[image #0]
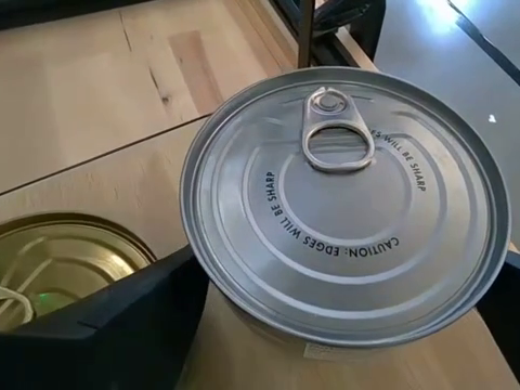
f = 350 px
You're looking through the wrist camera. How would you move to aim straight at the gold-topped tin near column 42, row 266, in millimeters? 122 millimeters left, then 24 millimeters down
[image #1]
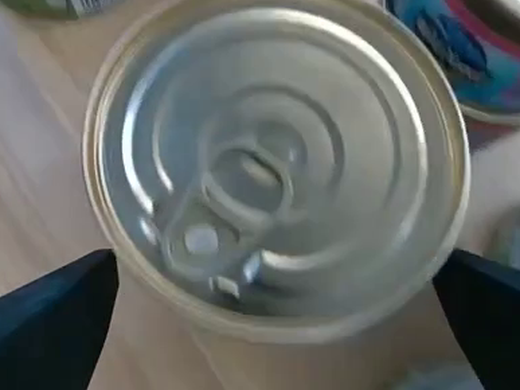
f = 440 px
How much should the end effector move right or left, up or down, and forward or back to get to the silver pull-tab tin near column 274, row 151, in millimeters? 2 millimeters left, then 28 millimeters up, then 5 millimeters forward
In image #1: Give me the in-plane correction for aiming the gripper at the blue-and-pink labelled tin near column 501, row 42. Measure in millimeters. 67 millimeters right, then 52 millimeters up
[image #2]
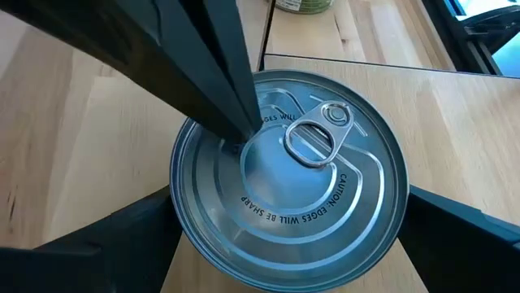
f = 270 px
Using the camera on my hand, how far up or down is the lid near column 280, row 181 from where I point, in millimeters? 12 millimeters up
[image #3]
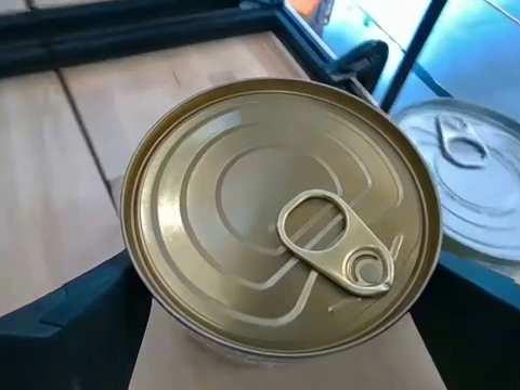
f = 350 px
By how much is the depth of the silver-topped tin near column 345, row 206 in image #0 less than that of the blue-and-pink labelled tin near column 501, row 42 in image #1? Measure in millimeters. 36 millimeters
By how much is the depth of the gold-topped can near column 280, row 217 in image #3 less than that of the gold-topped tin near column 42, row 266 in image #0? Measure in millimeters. 60 millimeters
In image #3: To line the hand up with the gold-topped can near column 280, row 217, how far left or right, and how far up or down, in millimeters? 2 millimeters left, then 20 millimeters up
